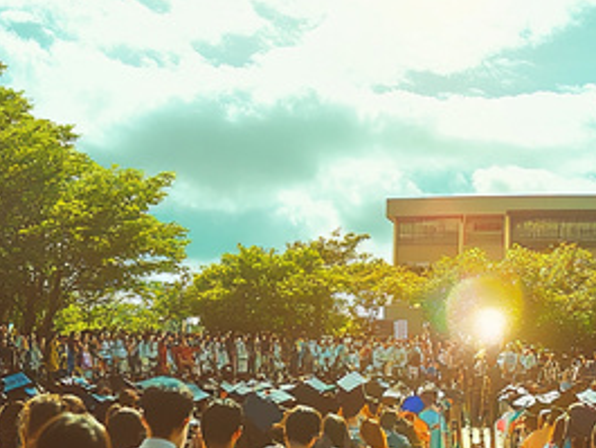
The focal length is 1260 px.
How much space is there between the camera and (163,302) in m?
68.7

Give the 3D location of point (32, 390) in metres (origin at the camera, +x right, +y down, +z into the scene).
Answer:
(-2.74, 1.72, 13.97)

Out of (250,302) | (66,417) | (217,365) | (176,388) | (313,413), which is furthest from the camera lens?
(250,302)

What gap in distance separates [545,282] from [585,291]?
221 cm

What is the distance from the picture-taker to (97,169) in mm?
50220

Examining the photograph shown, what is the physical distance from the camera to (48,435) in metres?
3.91

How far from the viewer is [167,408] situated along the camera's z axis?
240 inches

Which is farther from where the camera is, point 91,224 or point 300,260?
point 300,260

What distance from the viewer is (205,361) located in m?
43.2

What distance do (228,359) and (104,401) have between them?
3213 cm

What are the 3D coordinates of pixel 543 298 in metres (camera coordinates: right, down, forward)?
(12.25, 3.75, 62.58)

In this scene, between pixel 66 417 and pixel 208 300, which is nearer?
pixel 66 417

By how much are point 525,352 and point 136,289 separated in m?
16.8

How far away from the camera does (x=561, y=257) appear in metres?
65.3

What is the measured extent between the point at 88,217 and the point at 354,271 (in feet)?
102

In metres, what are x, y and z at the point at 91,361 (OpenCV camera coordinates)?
(-6.08, 4.05, 39.55)

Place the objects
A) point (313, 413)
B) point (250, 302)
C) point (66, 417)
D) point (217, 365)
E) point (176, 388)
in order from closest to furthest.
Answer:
1. point (66, 417)
2. point (176, 388)
3. point (313, 413)
4. point (217, 365)
5. point (250, 302)

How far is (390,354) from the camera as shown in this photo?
43477 millimetres

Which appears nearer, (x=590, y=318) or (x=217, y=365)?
(x=217, y=365)

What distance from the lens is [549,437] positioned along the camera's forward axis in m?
13.5

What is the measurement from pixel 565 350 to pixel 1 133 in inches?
1192

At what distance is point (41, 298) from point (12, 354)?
13733mm

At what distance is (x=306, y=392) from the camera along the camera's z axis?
14200 millimetres
